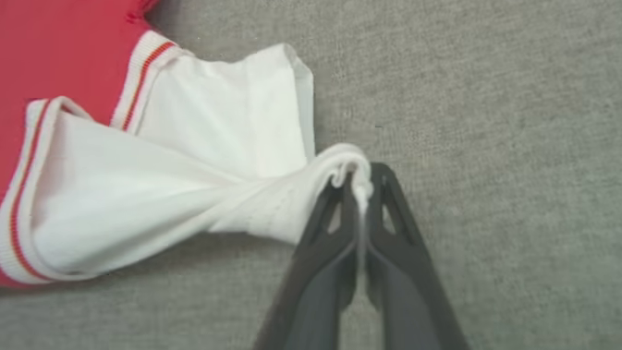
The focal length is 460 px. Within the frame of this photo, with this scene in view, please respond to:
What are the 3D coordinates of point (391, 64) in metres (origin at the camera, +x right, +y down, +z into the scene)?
(0.026, -0.036, 0.143)

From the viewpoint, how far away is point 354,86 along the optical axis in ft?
0.480

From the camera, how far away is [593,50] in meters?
0.117

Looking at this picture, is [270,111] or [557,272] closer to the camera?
[557,272]

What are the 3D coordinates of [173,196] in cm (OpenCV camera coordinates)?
(-3.8, 0.6, 13.1)

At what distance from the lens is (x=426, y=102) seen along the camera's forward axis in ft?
0.438

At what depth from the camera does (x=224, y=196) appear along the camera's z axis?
0.126m

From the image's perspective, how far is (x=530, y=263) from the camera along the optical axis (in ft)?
0.361

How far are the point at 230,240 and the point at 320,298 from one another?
0.269 ft

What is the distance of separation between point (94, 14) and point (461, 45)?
172 mm

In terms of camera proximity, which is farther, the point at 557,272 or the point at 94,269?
the point at 94,269

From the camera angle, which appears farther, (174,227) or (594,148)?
(174,227)

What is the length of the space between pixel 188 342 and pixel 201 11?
0.430 ft

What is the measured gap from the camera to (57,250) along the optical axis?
137 millimetres

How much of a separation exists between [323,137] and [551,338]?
8.3 cm

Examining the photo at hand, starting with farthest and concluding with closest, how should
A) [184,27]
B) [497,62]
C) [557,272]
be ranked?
[184,27] → [497,62] → [557,272]

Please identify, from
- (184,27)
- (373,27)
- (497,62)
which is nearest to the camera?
(497,62)

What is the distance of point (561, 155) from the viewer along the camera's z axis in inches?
4.46

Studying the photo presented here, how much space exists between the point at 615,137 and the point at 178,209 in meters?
0.117

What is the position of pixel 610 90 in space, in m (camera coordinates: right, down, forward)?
(0.079, -0.022, 0.113)

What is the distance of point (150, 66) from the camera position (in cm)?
16.5

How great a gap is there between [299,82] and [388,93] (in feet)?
0.092

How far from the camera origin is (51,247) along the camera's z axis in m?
0.137
